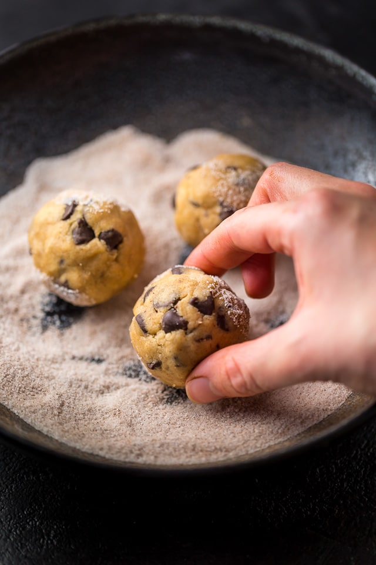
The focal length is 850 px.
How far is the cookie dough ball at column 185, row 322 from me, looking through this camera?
Depth: 0.289m.
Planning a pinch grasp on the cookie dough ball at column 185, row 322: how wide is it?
It measures about 0.039m.
